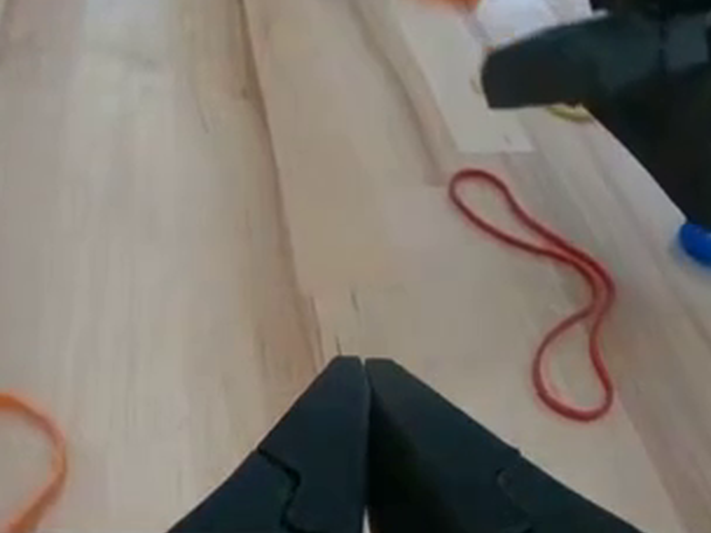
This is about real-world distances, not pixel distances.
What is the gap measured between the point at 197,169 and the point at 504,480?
29.1cm

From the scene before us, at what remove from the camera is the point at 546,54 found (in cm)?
25.0

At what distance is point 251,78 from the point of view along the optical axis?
0.399 m

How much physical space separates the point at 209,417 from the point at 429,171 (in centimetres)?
17.0

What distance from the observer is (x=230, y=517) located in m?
0.061

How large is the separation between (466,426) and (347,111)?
1.059 feet

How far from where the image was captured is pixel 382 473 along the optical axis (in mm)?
86

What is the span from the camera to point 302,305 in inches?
11.51

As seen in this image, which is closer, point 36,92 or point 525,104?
point 525,104

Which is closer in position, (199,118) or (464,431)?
(464,431)

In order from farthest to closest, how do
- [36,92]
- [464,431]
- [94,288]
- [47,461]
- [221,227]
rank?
[36,92], [221,227], [94,288], [47,461], [464,431]

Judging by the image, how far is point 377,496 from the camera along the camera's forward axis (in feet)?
0.291

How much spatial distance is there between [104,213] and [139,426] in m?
0.105

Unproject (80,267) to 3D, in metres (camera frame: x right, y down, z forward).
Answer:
(-0.107, 0.000, 0.287)

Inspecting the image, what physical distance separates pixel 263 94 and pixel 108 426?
0.676 feet

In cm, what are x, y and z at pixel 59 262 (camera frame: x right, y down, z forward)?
(-11.6, -0.1, 28.8)

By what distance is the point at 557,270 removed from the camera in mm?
329

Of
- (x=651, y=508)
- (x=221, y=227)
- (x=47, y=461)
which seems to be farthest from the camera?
(x=221, y=227)

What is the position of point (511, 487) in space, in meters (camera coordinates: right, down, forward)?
(0.014, 0.020, 0.068)

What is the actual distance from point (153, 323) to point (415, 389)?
198 millimetres

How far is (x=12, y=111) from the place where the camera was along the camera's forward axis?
34.9 cm

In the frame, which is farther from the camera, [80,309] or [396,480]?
[80,309]

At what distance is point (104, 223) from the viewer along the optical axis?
0.307 metres
